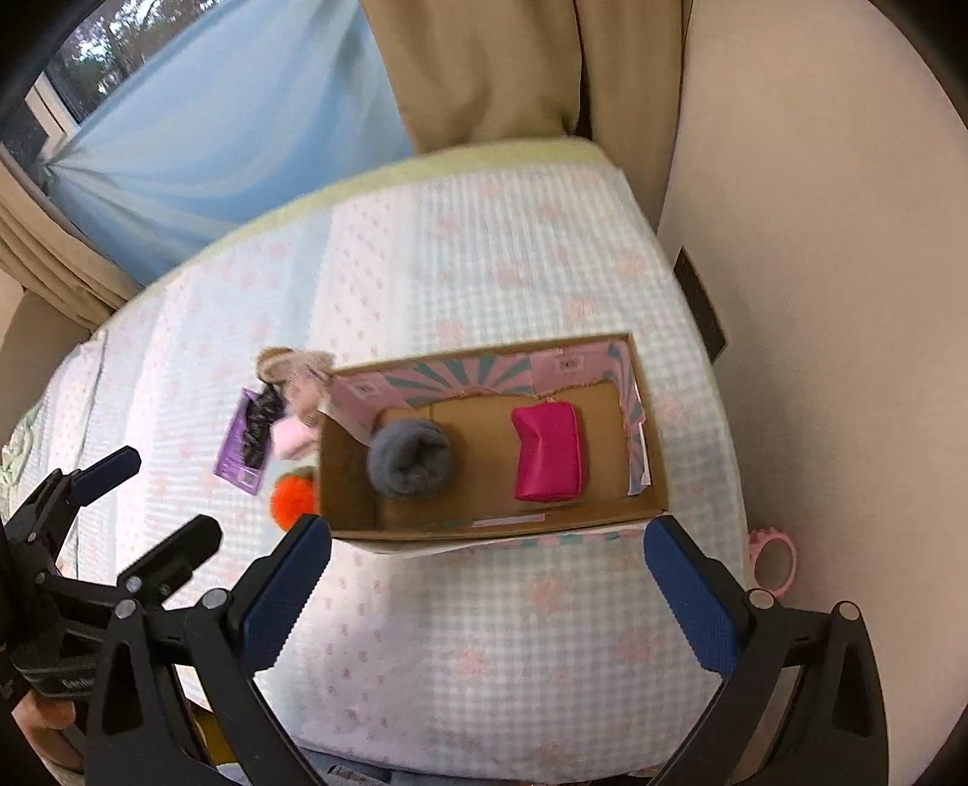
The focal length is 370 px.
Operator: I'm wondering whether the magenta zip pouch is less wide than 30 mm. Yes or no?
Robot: no
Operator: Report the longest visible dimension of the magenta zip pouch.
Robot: 101 mm
